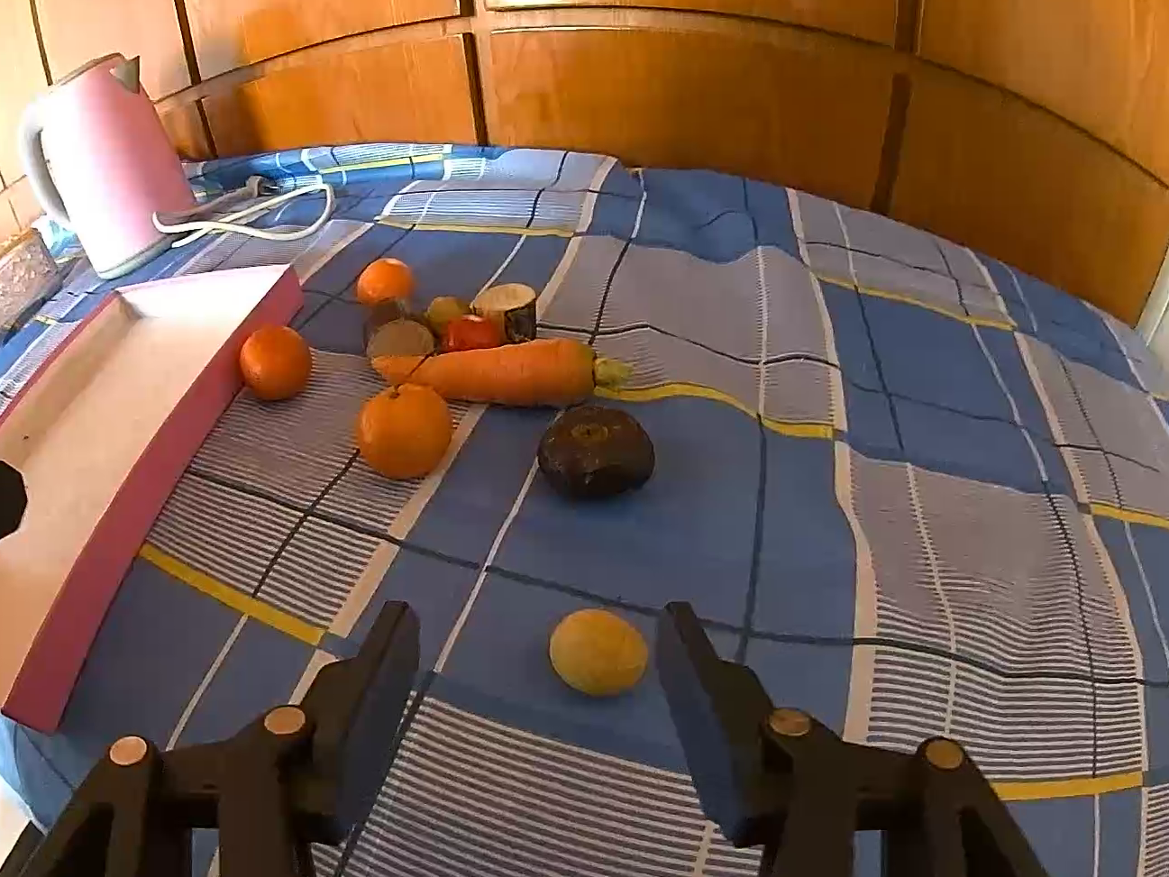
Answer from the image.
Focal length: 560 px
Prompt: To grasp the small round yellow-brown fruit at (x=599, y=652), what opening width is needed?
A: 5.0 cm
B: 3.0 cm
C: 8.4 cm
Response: B: 3.0 cm

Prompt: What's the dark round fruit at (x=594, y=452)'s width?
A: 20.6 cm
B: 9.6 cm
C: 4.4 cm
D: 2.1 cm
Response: C: 4.4 cm

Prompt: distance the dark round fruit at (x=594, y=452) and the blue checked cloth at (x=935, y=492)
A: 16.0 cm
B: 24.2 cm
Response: A: 16.0 cm

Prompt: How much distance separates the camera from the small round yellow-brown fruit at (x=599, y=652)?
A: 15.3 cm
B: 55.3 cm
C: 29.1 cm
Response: A: 15.3 cm

